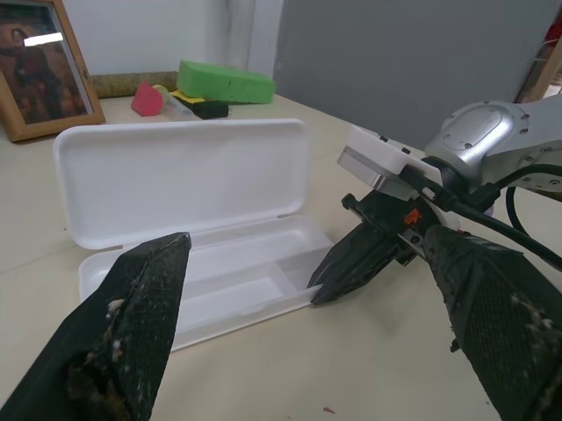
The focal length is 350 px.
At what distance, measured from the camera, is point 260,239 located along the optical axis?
32.5 centimetres

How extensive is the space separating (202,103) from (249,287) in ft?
1.487

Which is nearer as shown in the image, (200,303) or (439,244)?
(439,244)

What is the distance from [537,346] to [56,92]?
56.5 centimetres

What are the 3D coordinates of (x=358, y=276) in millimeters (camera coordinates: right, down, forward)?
(57, 46, 251)

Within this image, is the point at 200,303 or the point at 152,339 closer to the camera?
the point at 152,339

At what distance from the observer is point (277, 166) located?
12.99 inches

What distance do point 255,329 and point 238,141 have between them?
15.3 cm

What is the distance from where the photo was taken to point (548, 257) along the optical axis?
0.624 ft

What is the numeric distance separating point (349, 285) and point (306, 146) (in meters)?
0.148

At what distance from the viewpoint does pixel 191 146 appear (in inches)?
10.68

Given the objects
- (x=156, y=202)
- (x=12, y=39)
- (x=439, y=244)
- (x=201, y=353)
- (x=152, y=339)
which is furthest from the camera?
(x=12, y=39)

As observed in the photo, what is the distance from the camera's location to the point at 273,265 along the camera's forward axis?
0.941ft

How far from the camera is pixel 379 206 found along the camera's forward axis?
238 millimetres

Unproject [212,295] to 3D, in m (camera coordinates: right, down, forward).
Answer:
(-0.051, 0.062, 0.258)

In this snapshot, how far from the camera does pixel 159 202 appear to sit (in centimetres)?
27.8

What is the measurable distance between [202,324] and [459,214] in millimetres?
169

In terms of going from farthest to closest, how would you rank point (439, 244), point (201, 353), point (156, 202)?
point (156, 202)
point (201, 353)
point (439, 244)

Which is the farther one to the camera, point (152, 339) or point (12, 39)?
point (12, 39)

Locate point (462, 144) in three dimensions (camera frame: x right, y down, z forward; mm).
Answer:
(125, -48, 236)

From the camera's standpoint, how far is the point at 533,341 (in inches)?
2.37

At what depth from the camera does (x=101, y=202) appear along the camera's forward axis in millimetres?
253

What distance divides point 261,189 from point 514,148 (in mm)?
205
